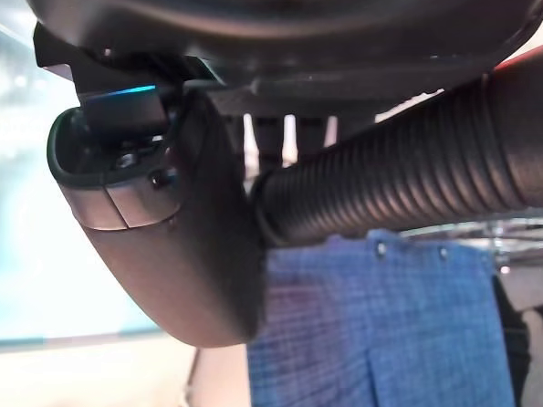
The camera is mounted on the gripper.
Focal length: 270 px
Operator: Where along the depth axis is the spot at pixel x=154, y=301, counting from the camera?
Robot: 6.8 cm
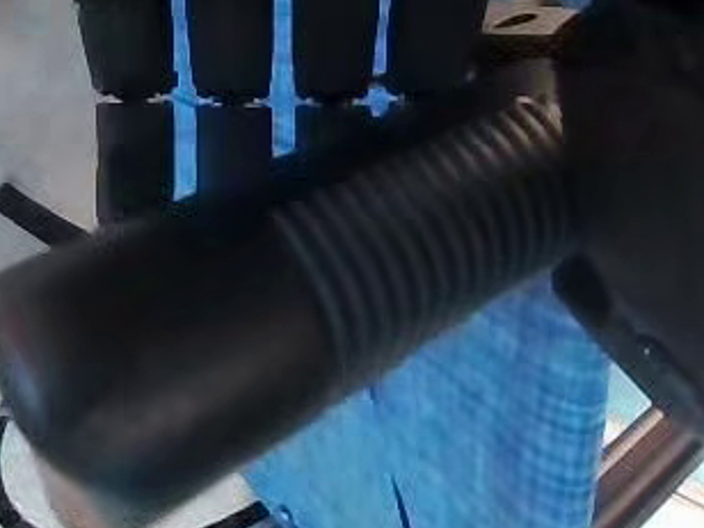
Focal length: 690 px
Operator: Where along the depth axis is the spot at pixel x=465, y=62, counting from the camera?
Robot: 10.2 cm
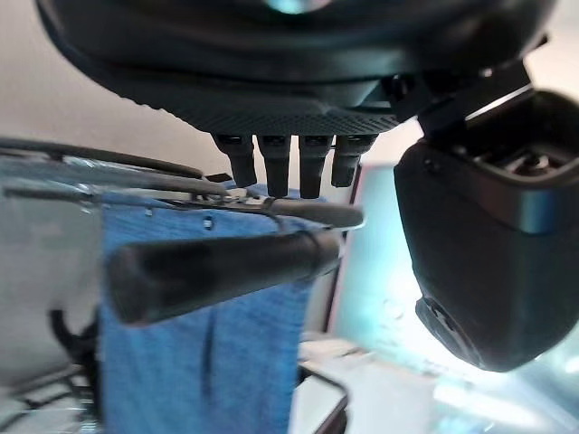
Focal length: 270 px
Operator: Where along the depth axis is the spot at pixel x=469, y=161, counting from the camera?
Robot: 5.4 cm
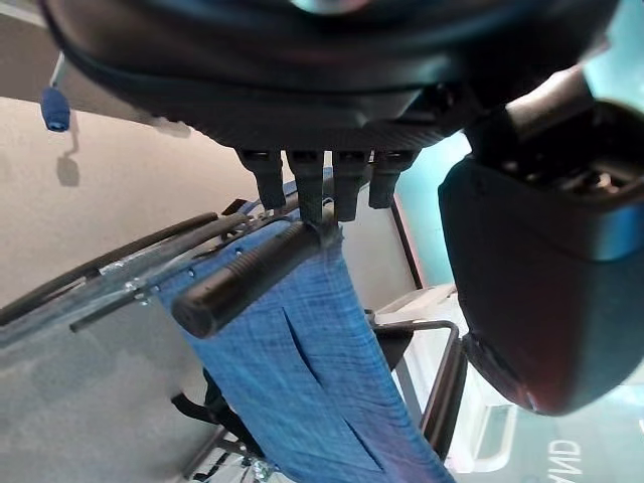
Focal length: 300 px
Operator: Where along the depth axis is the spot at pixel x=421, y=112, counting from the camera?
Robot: 6.1 cm
